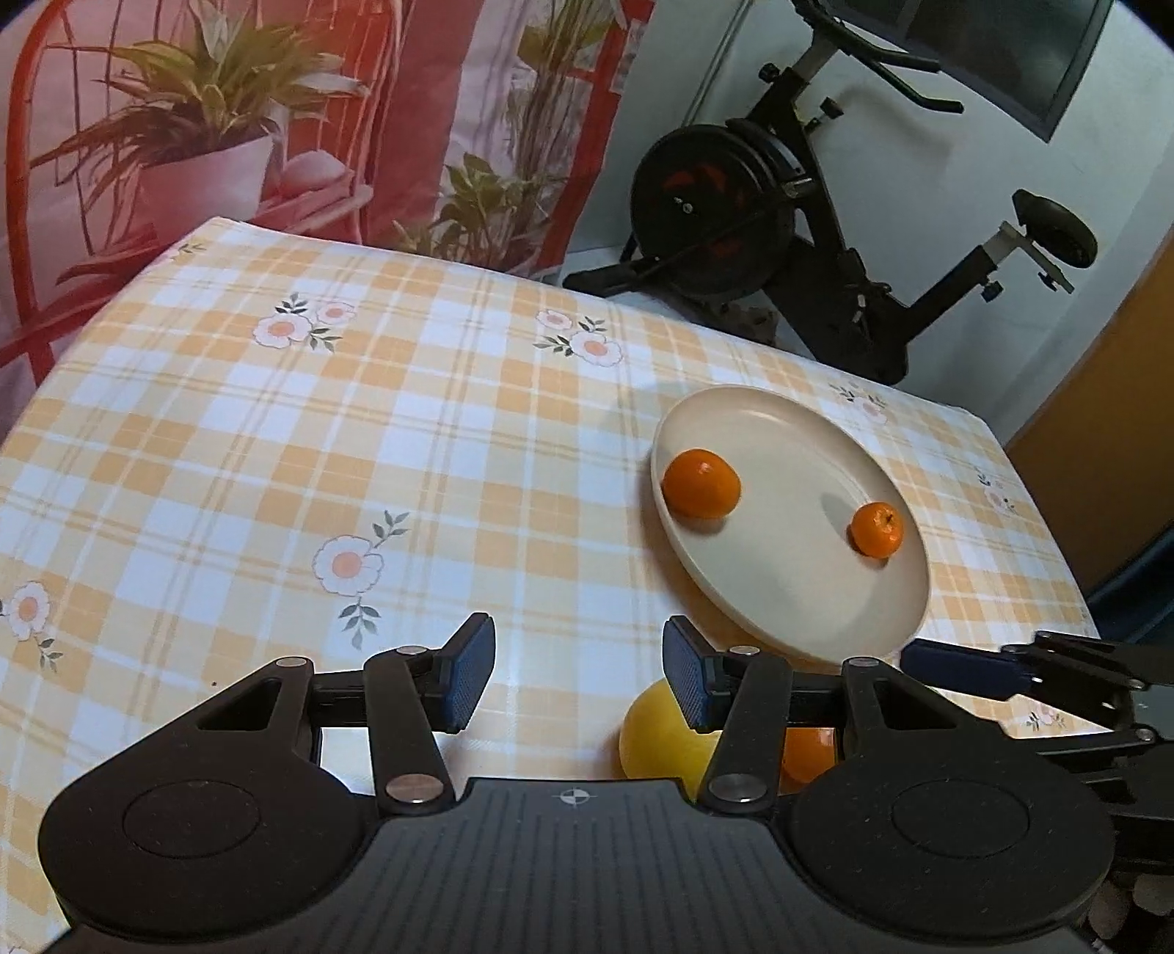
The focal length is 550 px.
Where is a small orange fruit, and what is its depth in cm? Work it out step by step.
Location: (698, 485)
Endpoints: (661, 483), (740, 483)
Span in the image = 740 - 661 = 79 px
True span: about 4.2 cm
Distance from the camera = focal length * true span / span in the image = 550 * 4.2 / 79 = 29.2 cm
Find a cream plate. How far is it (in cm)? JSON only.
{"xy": [780, 568], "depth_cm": 28.7}
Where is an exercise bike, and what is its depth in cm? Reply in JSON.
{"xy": [715, 203], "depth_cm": 116.5}
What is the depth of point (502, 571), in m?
0.243
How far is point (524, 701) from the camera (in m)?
0.209
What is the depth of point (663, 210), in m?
1.275
